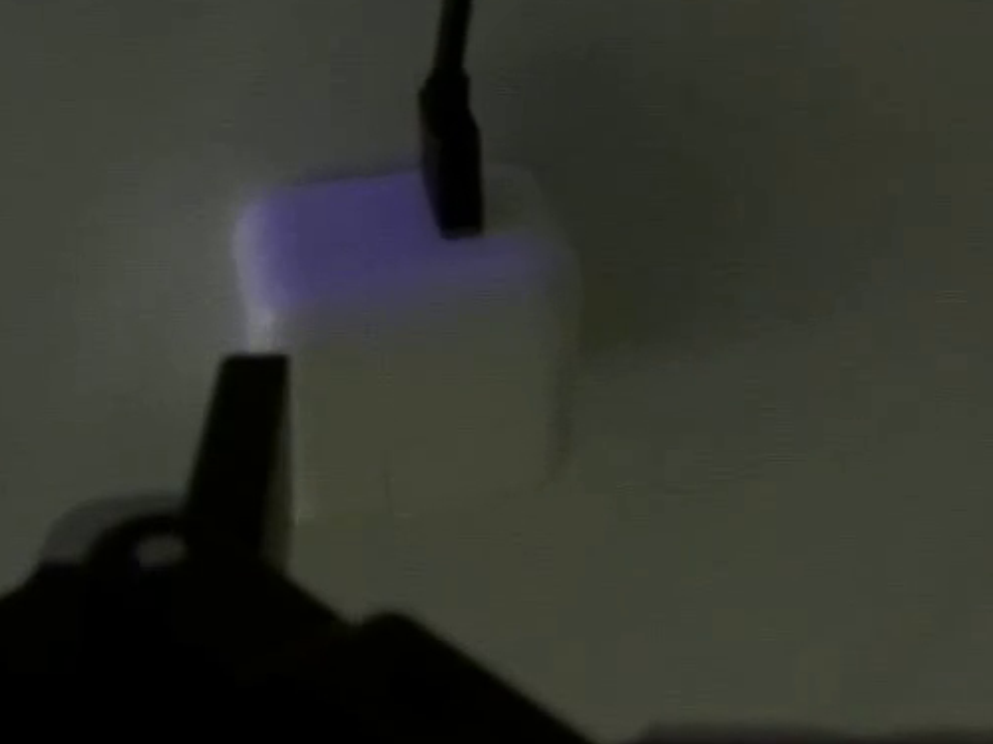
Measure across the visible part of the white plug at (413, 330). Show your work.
Actual size ≈ 4.9 cm
Opposite edges: (393, 173), (437, 505)
Apparent size = √((437 − 393)² + (505 − 173)²) = 335 px
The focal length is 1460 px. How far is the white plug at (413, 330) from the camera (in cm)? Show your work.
Depth = focal length × actual size ÷ apparent size = 1460 × 4.9 ÷ 335 = 21.4 cm
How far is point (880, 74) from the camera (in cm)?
21.7
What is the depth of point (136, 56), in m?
0.193
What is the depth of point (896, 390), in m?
0.260
